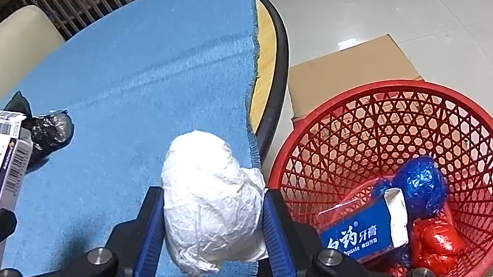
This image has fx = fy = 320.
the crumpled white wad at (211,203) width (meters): 0.037
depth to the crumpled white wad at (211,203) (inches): 4.3
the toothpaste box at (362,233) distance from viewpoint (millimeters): 273
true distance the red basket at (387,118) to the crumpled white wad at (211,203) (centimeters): 30.9
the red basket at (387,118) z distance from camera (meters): 0.337
